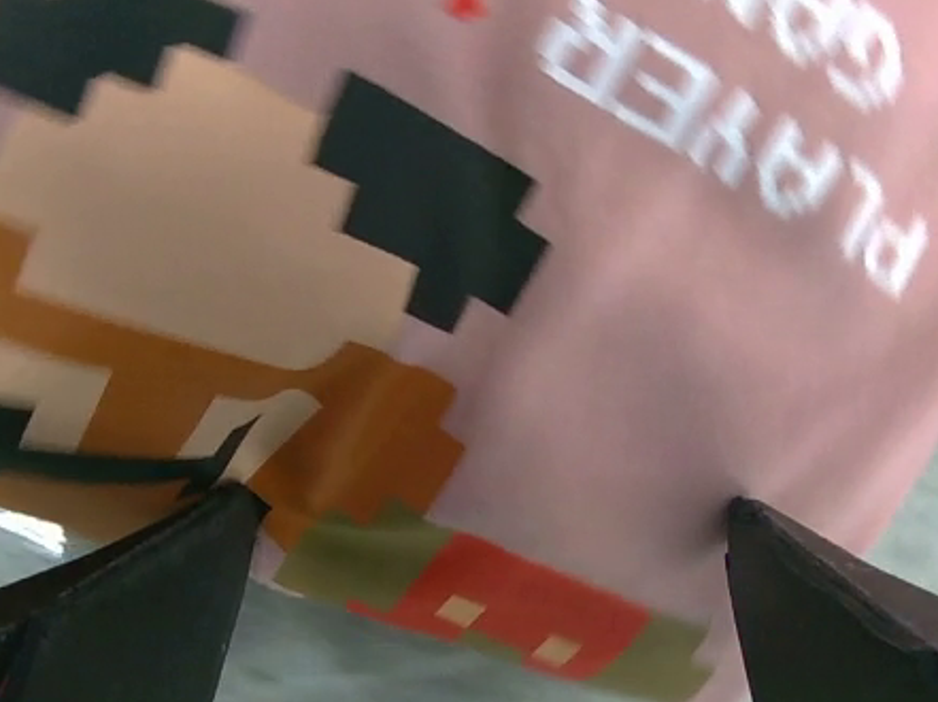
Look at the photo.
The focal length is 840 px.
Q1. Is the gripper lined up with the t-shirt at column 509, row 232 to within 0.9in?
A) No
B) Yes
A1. A)

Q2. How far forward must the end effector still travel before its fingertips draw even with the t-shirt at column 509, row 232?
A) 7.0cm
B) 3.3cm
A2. B)

